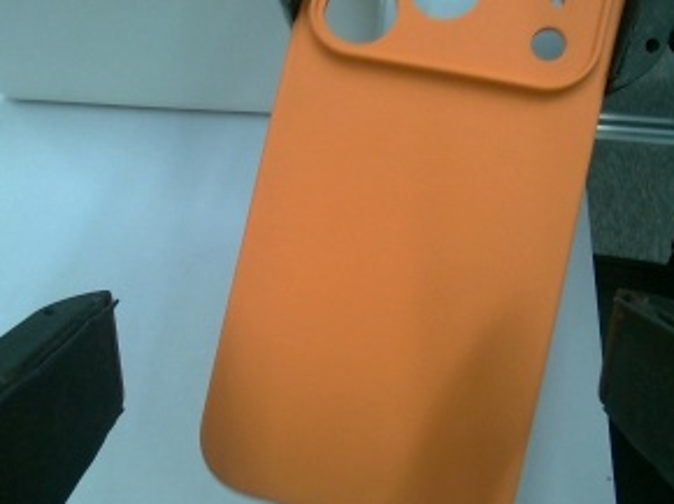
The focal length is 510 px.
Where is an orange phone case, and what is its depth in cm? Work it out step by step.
Pixel: (386, 333)
Opposite edges: (251, 211), (564, 280)
Size in the image = √((564 − 251)² + (280 − 211)²) = 321 px
Physical size ≈ 6.9 cm
Depth = focal length × physical size / size in the image = 510 × 6.9 / 321 = 11.0 cm
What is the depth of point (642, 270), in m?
0.433
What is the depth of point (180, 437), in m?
0.213
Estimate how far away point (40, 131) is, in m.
0.334
